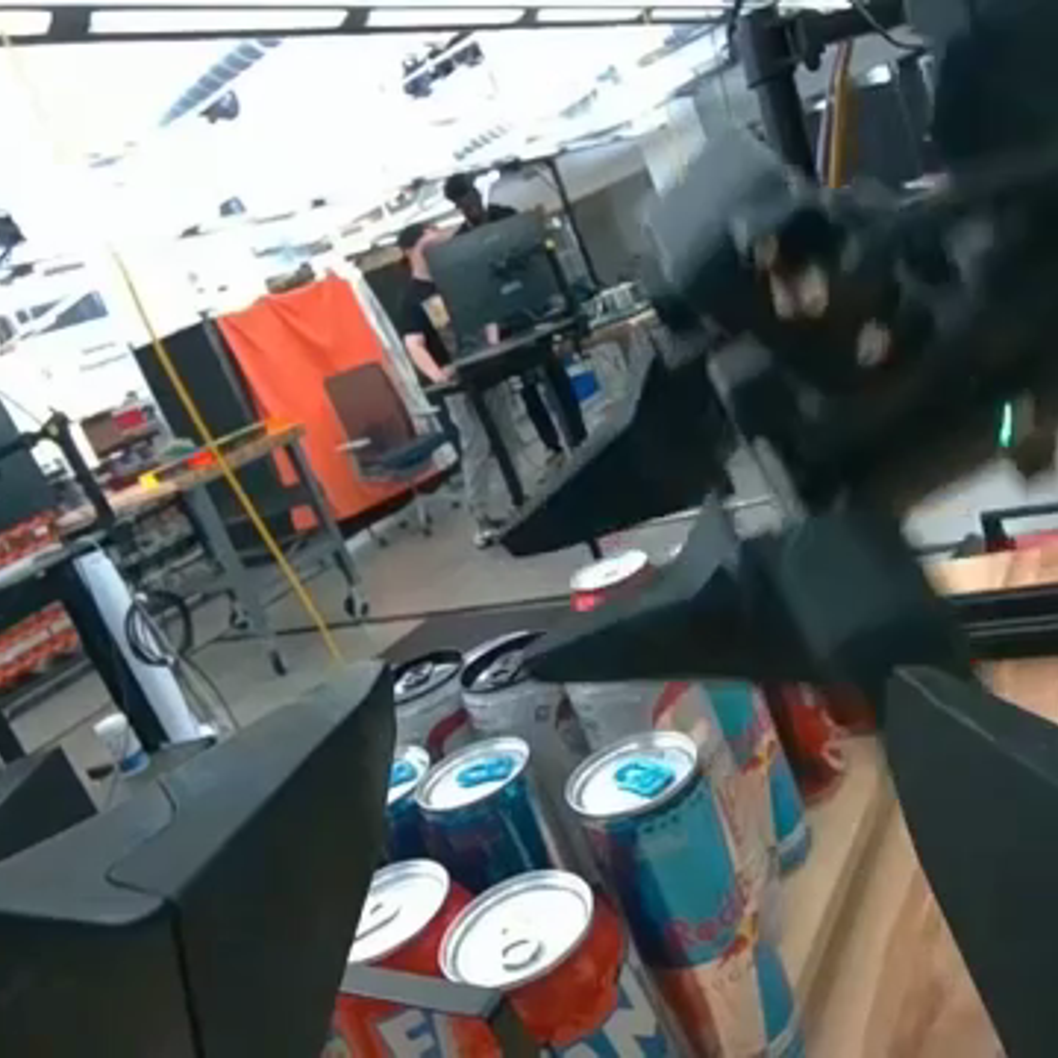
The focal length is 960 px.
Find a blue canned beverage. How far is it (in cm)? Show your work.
Position in the image: (477, 797)
Edge pixels: (424, 831), (540, 800)
Apparent span = sqrt((540 - 424)^2 + (831 - 800)^2) = 120 px
Physical span: about 4.9 cm
Distance from the camera = focal length * physical span / apparent span = 960 * 4.9 / 120 = 39.2 cm
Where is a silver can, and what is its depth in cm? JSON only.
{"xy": [433, 718], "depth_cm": 44.9}
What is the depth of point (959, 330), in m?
0.216
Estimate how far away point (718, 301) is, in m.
0.198
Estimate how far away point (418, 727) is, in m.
0.449
